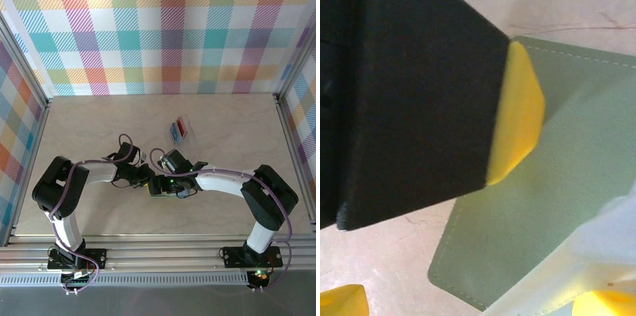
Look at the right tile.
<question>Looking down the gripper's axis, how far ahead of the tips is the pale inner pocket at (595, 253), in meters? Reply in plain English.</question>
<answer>Along the tool axis, the pale inner pocket at (595, 253) sits beyond the tool tip by 0.018m.</answer>
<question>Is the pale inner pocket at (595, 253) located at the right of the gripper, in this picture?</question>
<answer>Yes</answer>
